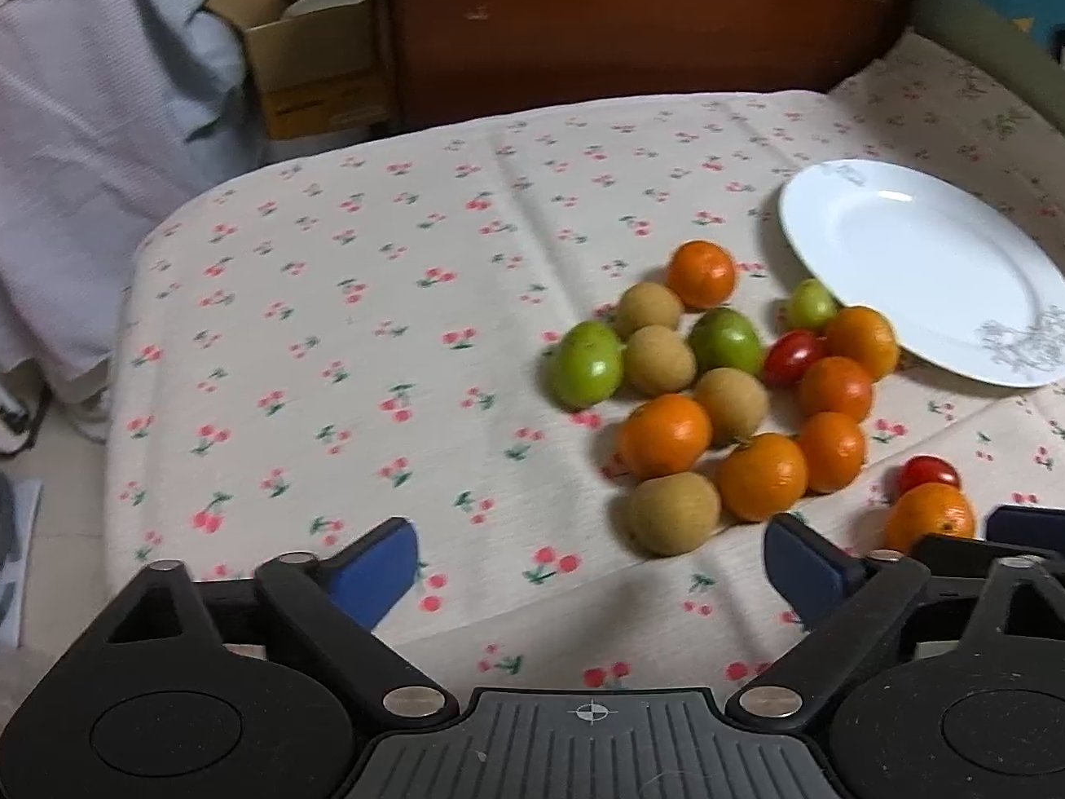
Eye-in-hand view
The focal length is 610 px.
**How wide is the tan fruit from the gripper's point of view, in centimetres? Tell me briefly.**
Approximately 3.2 cm.

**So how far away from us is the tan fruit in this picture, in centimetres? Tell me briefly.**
Around 19.1 cm.

